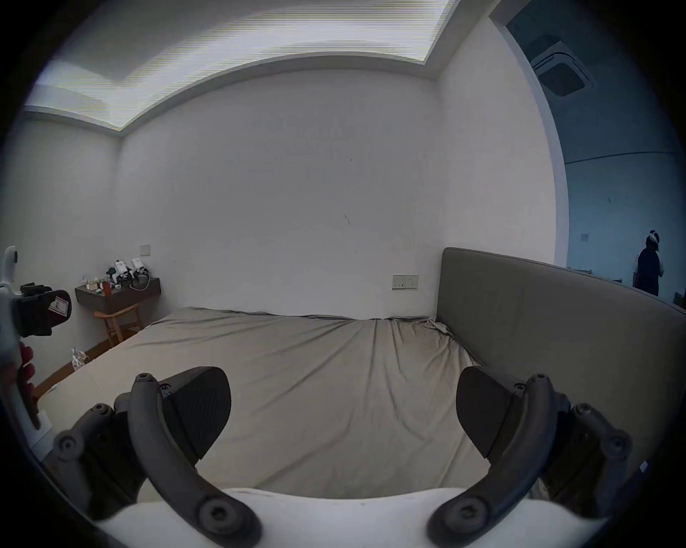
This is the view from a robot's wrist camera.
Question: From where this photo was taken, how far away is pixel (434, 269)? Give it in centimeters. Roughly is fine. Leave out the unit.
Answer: 129

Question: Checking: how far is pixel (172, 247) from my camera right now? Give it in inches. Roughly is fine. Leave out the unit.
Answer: 49

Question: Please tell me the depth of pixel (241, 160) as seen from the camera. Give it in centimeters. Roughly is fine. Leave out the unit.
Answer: 114

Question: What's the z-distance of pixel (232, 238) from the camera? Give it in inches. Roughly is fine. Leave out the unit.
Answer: 49

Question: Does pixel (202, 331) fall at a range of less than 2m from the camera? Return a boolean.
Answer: True

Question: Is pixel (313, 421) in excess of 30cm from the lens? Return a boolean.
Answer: True

